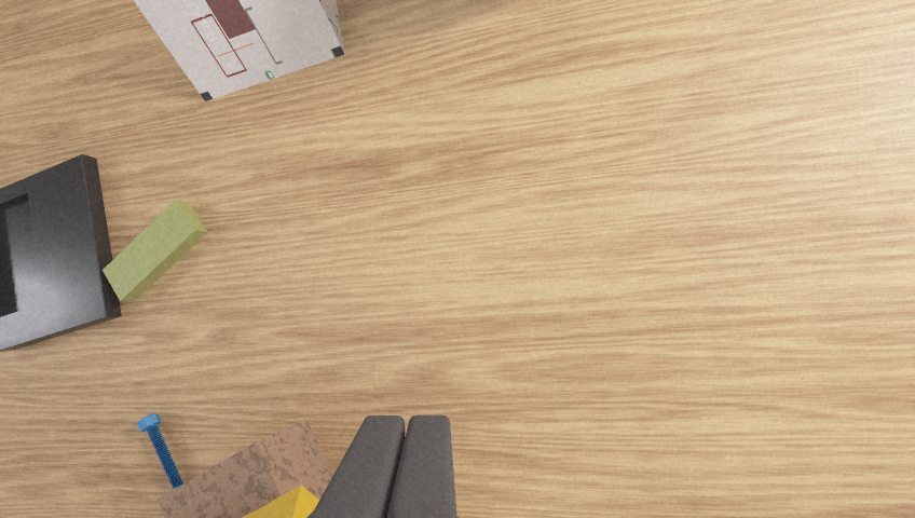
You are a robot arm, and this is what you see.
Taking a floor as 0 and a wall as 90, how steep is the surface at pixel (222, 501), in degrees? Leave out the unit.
0
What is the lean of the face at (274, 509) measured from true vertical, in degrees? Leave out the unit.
34
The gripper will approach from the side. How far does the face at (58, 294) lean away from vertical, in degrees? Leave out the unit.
90
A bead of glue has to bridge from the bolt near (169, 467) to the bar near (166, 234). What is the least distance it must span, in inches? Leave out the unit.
2.6
